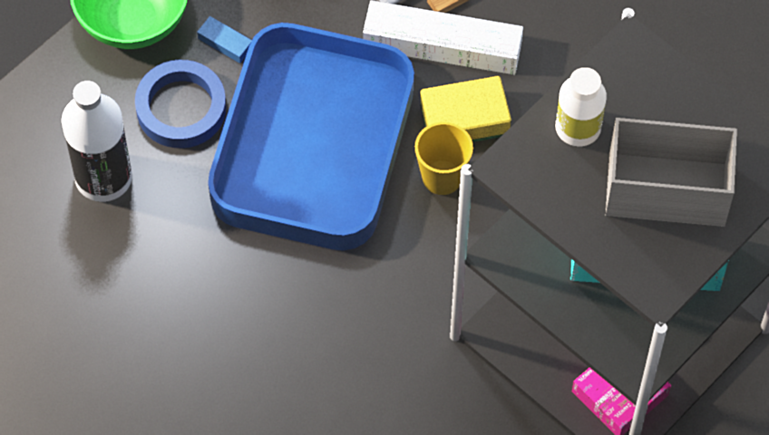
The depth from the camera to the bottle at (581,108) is 2.56 m.
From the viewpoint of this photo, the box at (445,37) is 3.11 m away.
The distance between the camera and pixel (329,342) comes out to 2.98 m.
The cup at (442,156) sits 3.07 m from the camera.
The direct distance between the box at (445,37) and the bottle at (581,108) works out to 0.58 m.
